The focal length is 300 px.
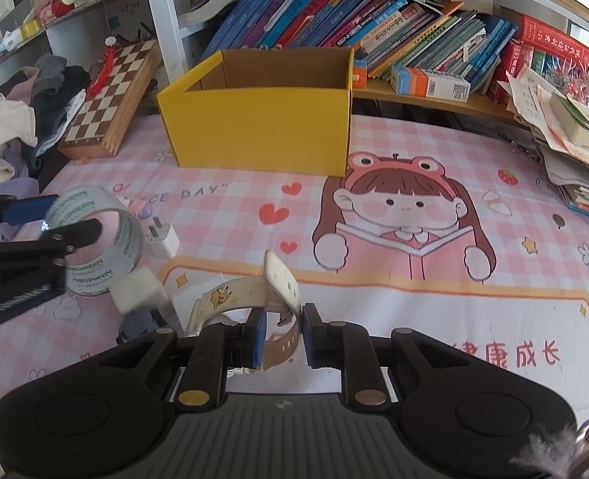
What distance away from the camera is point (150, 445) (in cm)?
3.9

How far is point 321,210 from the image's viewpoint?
33.9 centimetres

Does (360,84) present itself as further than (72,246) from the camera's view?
Yes

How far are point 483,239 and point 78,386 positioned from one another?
1.208 feet

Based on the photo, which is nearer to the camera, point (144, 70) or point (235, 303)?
point (235, 303)

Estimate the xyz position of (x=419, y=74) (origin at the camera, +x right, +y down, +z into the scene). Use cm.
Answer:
(22.5, -29.0, 44.3)

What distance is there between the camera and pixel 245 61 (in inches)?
18.33

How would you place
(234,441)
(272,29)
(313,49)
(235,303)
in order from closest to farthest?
(234,441) < (235,303) < (313,49) < (272,29)

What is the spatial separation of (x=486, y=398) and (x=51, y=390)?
0.097 meters

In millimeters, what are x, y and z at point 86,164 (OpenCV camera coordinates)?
(-387, -141, 453)

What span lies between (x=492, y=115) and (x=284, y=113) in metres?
0.415

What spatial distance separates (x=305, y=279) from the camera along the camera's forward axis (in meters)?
0.280

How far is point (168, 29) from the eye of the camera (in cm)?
41.0

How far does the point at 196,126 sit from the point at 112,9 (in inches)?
29.61

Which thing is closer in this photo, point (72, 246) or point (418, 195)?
point (72, 246)

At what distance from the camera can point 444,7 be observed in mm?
389

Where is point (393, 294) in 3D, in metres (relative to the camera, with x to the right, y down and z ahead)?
(0.091, 0.050, 0.264)

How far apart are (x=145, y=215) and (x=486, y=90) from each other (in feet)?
2.191

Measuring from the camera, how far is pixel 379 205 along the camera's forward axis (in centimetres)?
34.1

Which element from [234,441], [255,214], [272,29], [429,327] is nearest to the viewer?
[234,441]

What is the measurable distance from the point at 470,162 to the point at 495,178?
0.048 m

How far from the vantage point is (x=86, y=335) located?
0.241m

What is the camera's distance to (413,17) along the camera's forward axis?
1.346 feet
